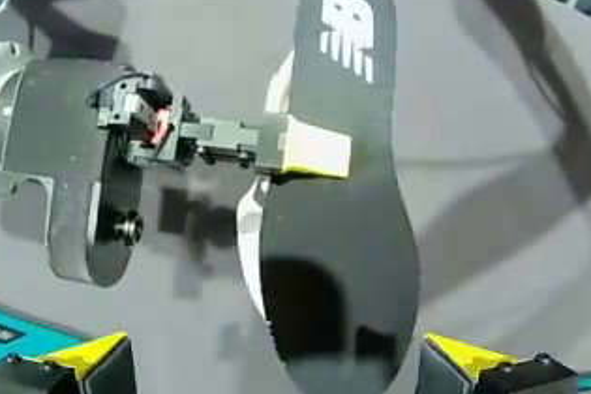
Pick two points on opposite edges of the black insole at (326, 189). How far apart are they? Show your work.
Real span ≈ 6.7 cm
Opposite edges: (270, 193), (396, 185)
Apparent span = √((396 − 270)² + (193 − 185)²) = 126 px
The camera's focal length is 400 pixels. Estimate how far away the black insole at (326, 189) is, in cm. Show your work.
Depth = focal length × real span / apparent span = 400 × 6.7 / 126 = 21.3 cm
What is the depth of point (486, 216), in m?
0.47
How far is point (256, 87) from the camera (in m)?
0.46
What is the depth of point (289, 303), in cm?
20.5
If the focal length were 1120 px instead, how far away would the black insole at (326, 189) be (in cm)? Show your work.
Depth = focal length × real span / apparent span = 1120 × 6.7 / 126 = 59.6 cm
